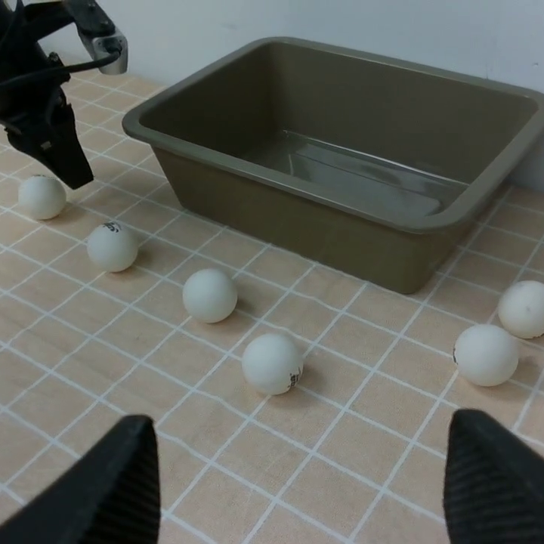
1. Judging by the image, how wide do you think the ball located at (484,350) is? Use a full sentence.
Edge to edge, the ball located at (484,350) spans 4.0 cm.
